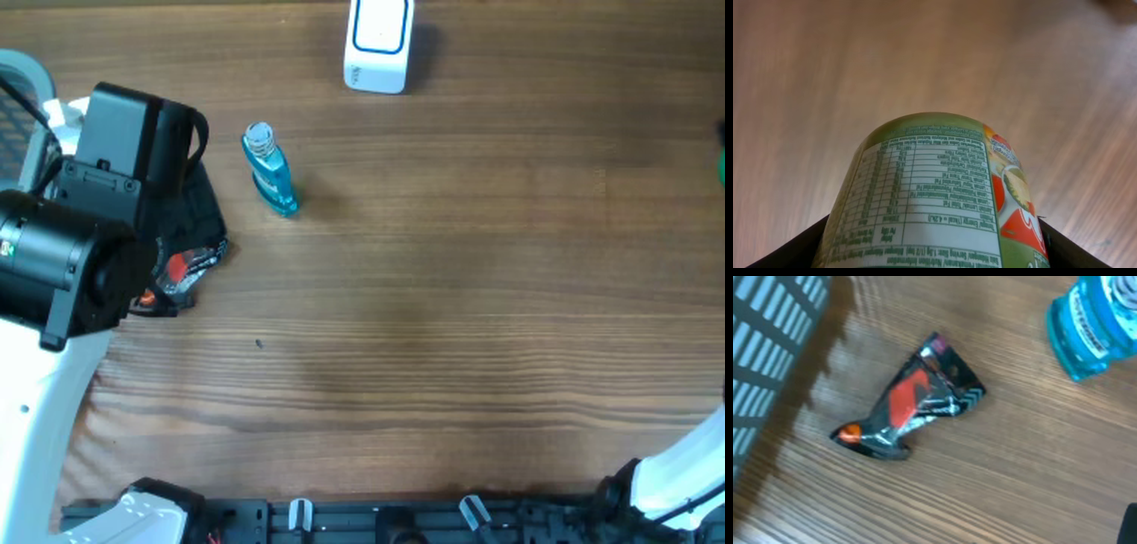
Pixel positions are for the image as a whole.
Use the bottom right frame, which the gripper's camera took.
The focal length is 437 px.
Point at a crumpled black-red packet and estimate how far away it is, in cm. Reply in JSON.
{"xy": [909, 401], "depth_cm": 39.2}
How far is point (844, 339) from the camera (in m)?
0.44
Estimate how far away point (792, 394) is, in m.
0.43
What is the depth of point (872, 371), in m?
0.43
